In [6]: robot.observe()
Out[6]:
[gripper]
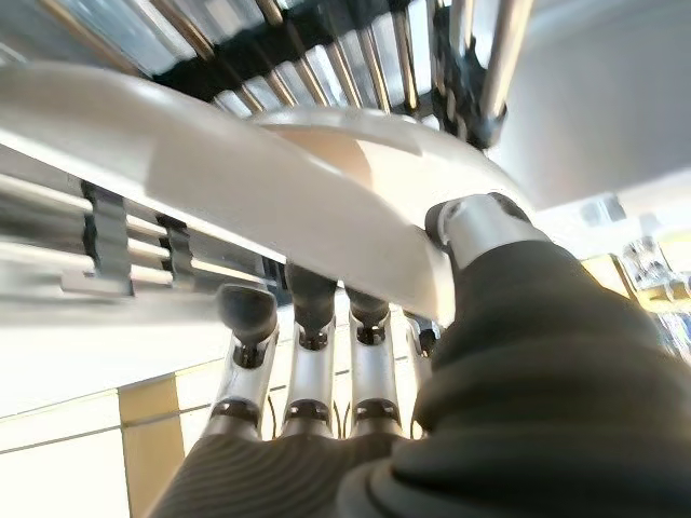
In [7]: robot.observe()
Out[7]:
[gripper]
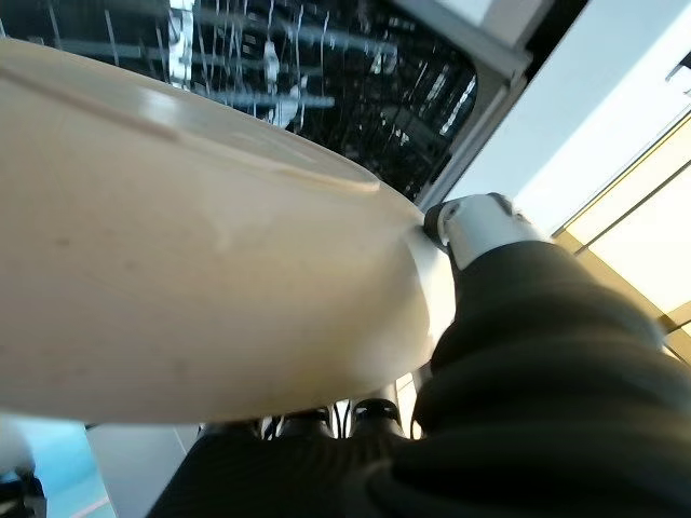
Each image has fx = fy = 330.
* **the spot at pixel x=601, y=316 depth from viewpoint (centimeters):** 4.9
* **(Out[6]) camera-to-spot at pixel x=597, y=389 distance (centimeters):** 4.3
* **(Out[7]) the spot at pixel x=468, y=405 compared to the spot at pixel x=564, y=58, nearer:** spot at pixel x=468, y=405
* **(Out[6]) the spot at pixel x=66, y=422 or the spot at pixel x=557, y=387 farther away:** spot at pixel x=66, y=422
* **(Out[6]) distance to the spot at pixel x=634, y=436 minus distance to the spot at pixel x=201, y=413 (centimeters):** -49.7
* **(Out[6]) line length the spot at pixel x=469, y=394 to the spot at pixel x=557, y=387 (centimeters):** 1.2
